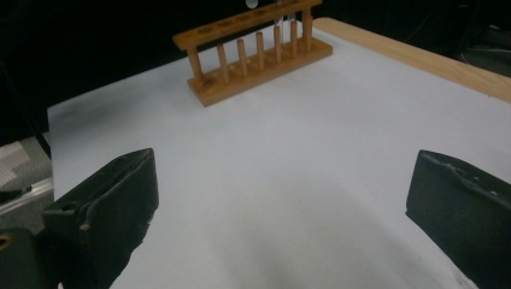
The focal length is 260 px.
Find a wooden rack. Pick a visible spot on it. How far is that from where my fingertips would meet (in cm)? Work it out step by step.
Where the fingertips would meet: pixel (275, 159), depth ≈ 11.2 cm
Wooden rack: pixel (215, 84), depth ≈ 39.3 cm
Forward = object depth - fingertip depth = 39.3 - 11.2 = 28.1 cm
Right of the fingertips ≈ -6.9 cm
Down from the fingertips ≈ -9.5 cm
Total distance = √(forward² + right² + down²) = √(28.1² + (-6.9)² + (-9.5)²) = 30.5 cm
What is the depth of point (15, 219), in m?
1.105
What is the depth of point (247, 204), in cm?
25.5
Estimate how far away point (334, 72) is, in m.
0.406
